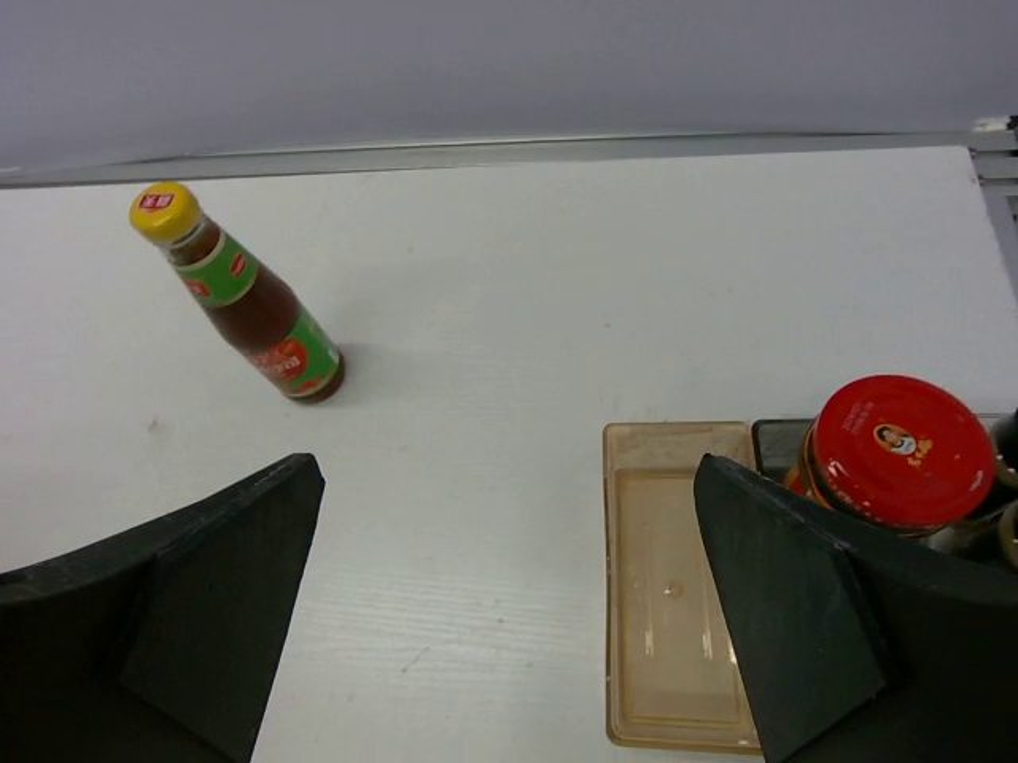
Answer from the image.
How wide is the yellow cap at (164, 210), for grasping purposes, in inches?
1.2
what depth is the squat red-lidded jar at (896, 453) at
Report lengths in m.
0.249
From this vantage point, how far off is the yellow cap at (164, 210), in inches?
12.3
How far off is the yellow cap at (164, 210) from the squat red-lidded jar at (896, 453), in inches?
13.9
